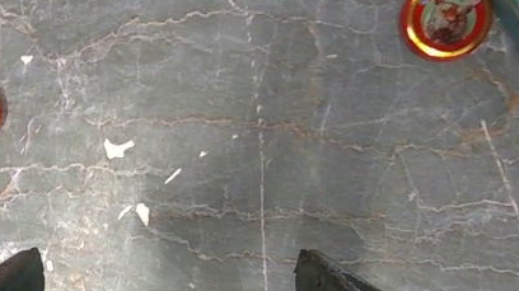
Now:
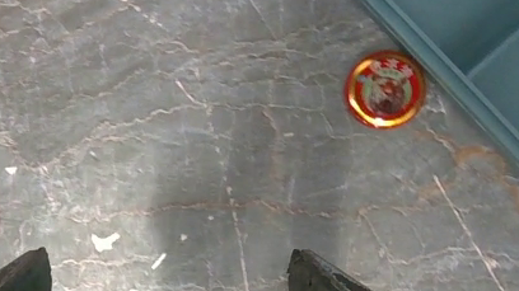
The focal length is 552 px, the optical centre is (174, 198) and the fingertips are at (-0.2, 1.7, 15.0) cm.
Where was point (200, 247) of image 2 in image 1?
[218, 166]
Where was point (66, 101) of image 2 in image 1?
out of view
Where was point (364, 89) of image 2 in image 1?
[424, 13]
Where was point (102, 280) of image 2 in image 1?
[109, 189]
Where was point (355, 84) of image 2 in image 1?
[415, 7]
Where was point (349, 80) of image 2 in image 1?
[407, 3]
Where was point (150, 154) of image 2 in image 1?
[179, 59]
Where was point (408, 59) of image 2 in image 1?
out of view
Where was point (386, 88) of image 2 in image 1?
[449, 15]
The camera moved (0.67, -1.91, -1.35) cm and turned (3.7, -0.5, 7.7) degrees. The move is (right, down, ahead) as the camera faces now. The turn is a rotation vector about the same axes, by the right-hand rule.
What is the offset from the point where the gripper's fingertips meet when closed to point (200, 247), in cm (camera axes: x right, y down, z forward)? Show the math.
Same point in image 1: (218, 166)
Lens distortion: small
Without the rotation = (218, 166) rotated by (-3.7, 0.5, -7.7) degrees = (220, 196)
Parallax in y = 196 − 247 = -51 px
Pixels from centre = 196 − 198 = -2 px
Depth = (focal length × move down − pixels from centre × move ahead) / parallax = (552 × (-1.91) − (-2) × (-1.35)) / (-51) = (-1054.32 − 2.7) / (-51) = -1057.02 / (-51) = 20.7 cm
Right of the camera = (x − centre x) × depth / focal length = (200 − 174) × 20.7 / 552 = 1.0 cm
Down from the camera = (y − centre y) × depth / focal length = (247 − 198) × 20.7 / 552 = 1.8 cm
Offset = (right, down, depth) − fingertips = (1.0, 1.8, 20.7) − (-0.2, 1.7, 15.0) = (1.2, 0.1, 5.7) cm
Would the fingertips close on that exact spot? no
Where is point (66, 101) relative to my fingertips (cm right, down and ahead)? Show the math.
Same point in image 1: out of view, so can't triangulate
Depth by eye ≈ 20.9 cm
Right of the camera = (x − centre x) × depth / focal length = (66 − 174) × 20.9 / 552 = -4.1 cm
Down from the camera = (y − centre y) × depth / focal length = (101 − 198) × 20.9 / 552 = -3.7 cm
Offset = (right, down, depth) − fingertips = (-4.1, -3.7, 20.9) − (-0.2, 1.7, 15.0) = (-3.9, -5.4, 5.9) cm
Would the fingertips close on that exact spot? no
